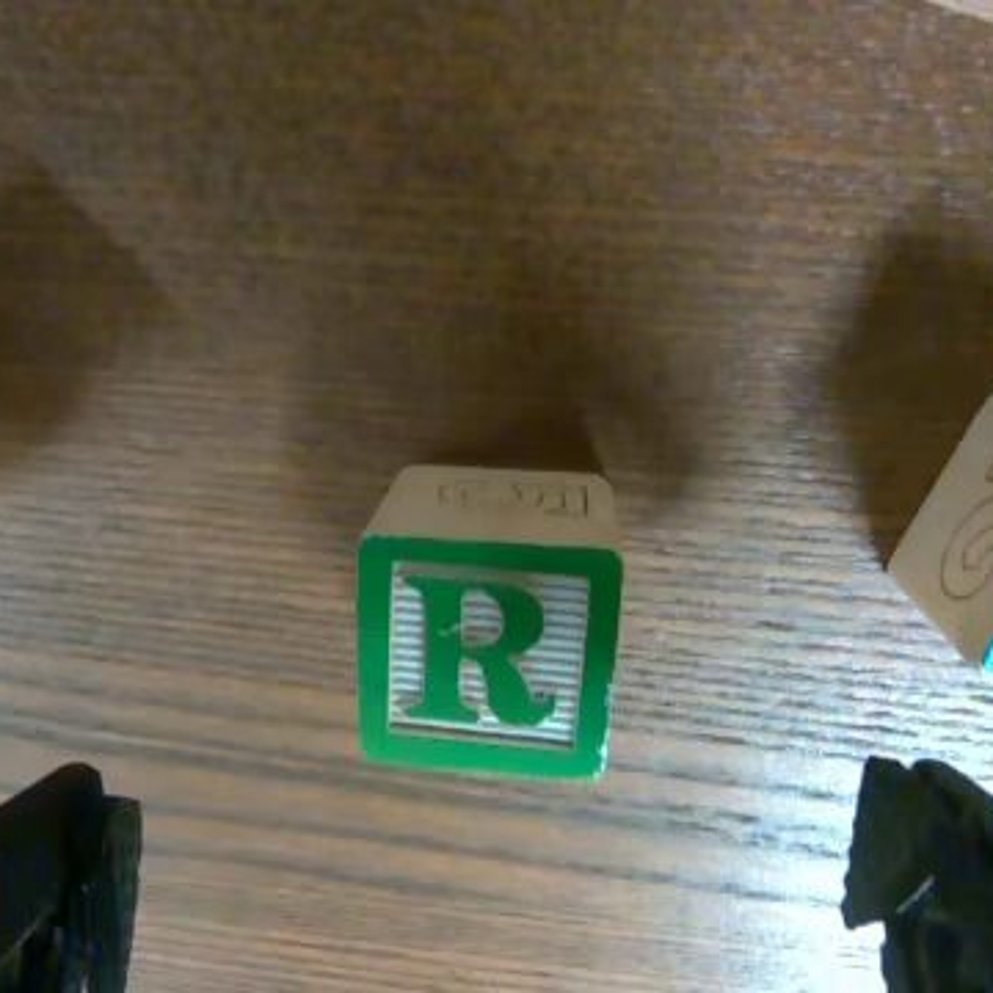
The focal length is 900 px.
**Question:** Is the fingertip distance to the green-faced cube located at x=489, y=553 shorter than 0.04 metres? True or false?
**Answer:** True.

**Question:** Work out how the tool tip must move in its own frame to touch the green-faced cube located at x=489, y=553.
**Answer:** Right: 0.005 metres, up: 0.023 metres, forward: 0.018 metres.

